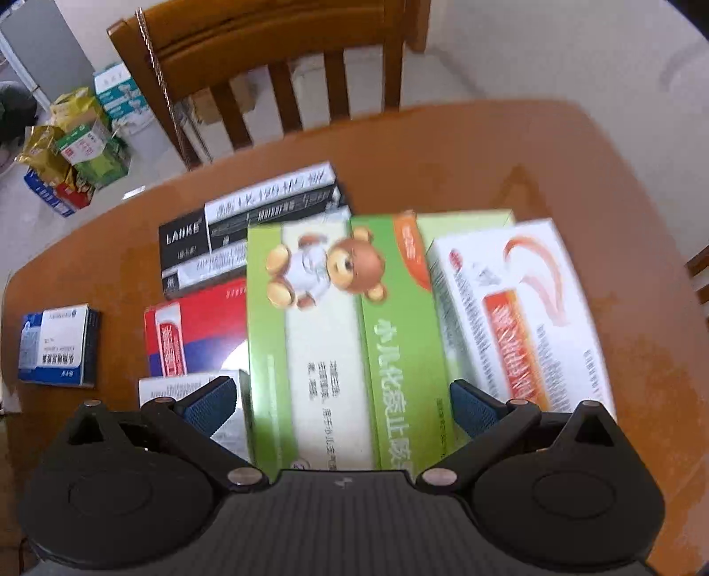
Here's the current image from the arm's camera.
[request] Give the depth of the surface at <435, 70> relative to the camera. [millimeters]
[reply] Around 1363 millimeters
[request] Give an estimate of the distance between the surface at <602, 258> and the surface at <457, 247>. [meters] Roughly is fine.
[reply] Around 0.20 meters
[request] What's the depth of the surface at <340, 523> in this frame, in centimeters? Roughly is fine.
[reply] Around 4 centimeters
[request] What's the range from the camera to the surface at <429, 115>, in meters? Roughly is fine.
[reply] Around 0.29 meters
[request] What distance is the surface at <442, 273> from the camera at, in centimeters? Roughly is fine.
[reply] Around 15 centimeters
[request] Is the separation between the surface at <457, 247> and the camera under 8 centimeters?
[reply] Nope
